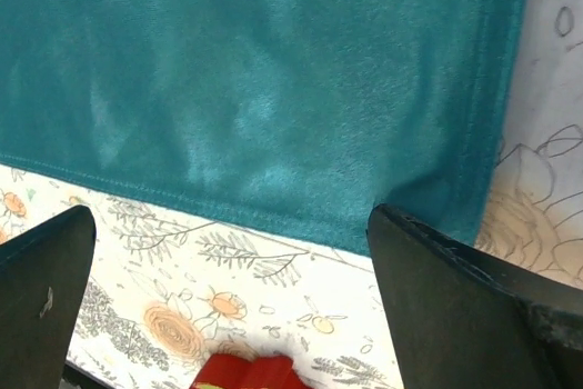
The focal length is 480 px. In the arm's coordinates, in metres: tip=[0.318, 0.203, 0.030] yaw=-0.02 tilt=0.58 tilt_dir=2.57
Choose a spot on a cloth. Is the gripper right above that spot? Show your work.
Cloth: at (223, 50)
Where the gripper would land: (264, 176)
Gap right in the picture ≈ -0.015 m
Gap up in the picture ≈ 0.043 m
Picture right, in the arm's axes = (cos(yaw), sin(yaw)) = (cos(-0.02), sin(-0.02)) = (1.000, -0.020)
Picture up, in the arm's axes = (-sin(yaw), cos(yaw)) = (0.020, 1.000)
Move = gap right × picture right + gap up × picture up = -0.015 × (1.000, -0.020) + 0.043 × (0.020, 1.000) = (-0.014, 0.043) m
New position = tip + move = (0.318, 0.203) + (-0.014, 0.043) = (0.304, 0.246) m
Distance to move = √((-0.014)² + 0.043²) = 0.045 m
Lined up (within 0.02 m)? 0.045 ≥ 0.02, so no
